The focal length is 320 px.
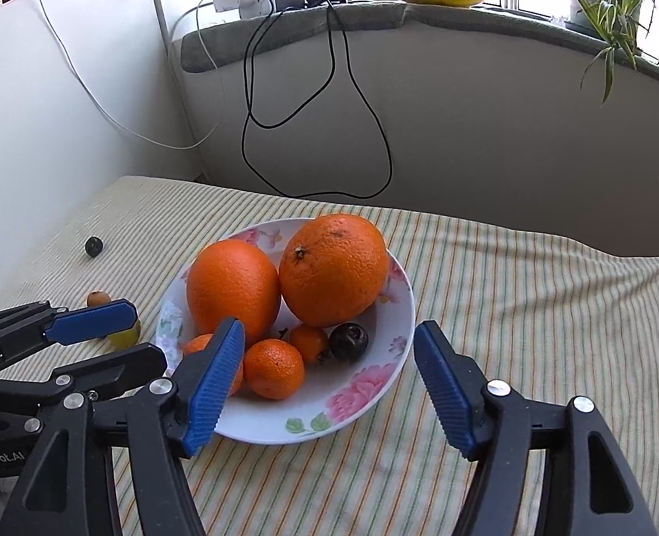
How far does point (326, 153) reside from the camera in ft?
1.689

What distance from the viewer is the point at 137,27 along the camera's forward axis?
1.219 feet

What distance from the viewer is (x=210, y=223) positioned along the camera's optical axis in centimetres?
32.2

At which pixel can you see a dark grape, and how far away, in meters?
(93, 246), 0.309 meters

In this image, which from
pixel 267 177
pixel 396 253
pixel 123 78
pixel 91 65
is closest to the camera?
pixel 396 253

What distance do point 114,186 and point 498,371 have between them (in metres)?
0.569

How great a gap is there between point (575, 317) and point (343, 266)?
0.194 meters

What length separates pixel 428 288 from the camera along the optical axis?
9.38 inches

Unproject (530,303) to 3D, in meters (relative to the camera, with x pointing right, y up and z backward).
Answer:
(0.157, -0.030, -0.211)

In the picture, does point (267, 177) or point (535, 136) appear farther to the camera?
point (267, 177)

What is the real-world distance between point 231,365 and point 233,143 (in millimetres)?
561

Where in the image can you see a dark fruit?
(348, 340)

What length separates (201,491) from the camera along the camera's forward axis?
0.481ft

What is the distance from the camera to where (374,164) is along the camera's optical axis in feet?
1.641

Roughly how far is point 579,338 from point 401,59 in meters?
0.392

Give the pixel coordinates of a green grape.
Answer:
[125,336]

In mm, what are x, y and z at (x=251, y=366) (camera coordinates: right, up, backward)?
(-44, -56, -170)

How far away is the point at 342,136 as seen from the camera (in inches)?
18.88

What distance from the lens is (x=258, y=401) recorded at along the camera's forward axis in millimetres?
180

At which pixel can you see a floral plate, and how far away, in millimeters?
(365, 392), 163 millimeters
